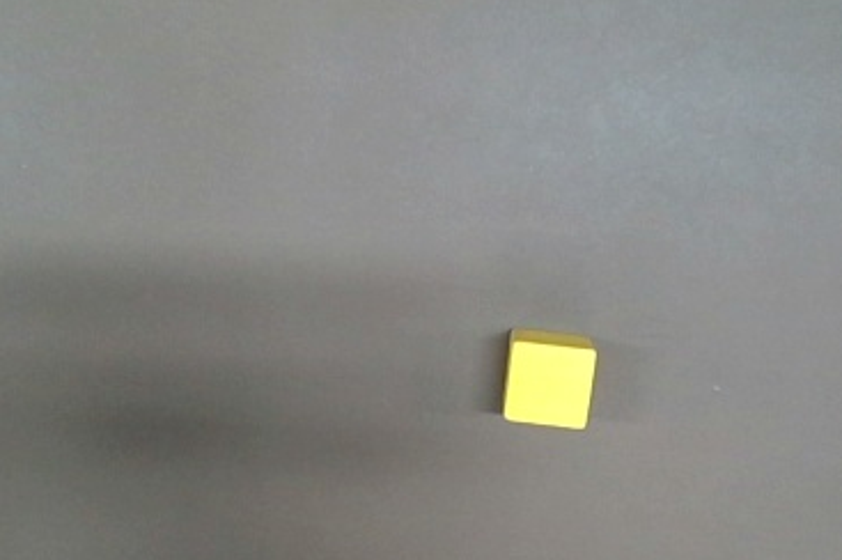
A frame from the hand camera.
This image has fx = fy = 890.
Let me know whether the yellow block at (551,363) exceeds 2 cm in width. True or false?
True
what depth is the yellow block at (551,363) at
I need it in centimetres.
52.1
